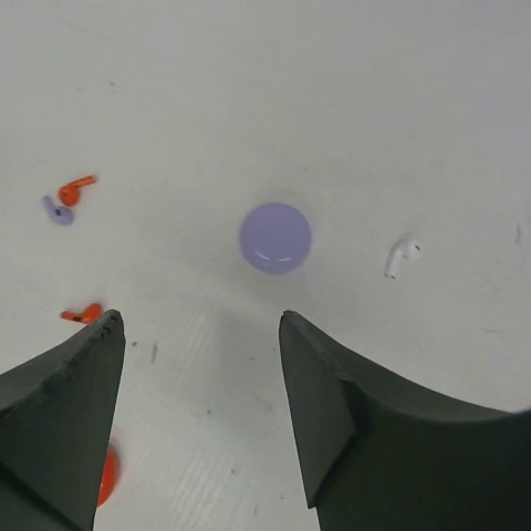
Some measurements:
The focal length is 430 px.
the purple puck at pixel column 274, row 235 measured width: 5 centimeters
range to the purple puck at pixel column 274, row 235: 29 centimeters
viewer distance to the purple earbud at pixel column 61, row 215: 33 centimeters
